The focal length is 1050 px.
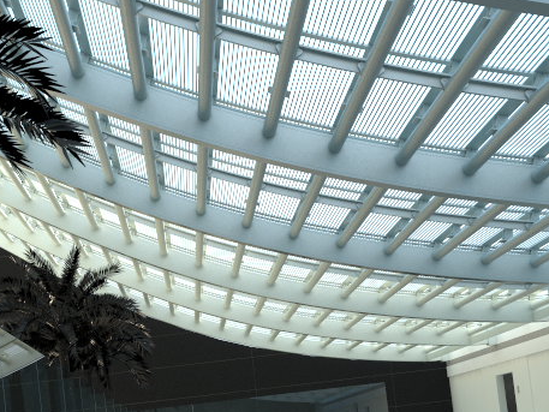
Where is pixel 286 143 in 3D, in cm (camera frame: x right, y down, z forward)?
(15, -85, 1540)

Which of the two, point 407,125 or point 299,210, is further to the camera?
point 299,210

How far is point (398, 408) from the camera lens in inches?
1550

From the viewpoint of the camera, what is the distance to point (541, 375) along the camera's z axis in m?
29.9

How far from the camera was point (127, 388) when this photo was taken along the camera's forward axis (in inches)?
1526

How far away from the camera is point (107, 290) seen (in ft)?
128

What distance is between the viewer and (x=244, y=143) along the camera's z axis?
1535 cm

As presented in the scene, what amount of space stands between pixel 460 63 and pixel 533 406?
2070cm

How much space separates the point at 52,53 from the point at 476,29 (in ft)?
21.1

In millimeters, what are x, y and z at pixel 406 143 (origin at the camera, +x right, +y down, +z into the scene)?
(1740, -788, 14688)

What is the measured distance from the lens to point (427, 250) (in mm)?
21459

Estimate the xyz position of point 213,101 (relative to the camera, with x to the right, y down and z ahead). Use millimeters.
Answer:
(-895, -1463, 15515)

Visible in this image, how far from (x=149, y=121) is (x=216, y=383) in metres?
25.0

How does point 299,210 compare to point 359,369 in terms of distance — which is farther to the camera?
point 359,369

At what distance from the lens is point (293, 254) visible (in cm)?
2127

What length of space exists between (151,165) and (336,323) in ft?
51.6

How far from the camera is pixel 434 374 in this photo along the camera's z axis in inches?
1566

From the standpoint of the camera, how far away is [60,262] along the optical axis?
1541 inches

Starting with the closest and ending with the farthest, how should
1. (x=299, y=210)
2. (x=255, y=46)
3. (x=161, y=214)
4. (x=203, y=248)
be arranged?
(x=255, y=46), (x=299, y=210), (x=161, y=214), (x=203, y=248)

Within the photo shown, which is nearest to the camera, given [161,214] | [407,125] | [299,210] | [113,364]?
[407,125]

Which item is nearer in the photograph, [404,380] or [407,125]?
[407,125]

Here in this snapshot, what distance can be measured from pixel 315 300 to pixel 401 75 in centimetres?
1510

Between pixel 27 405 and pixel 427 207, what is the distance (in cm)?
784
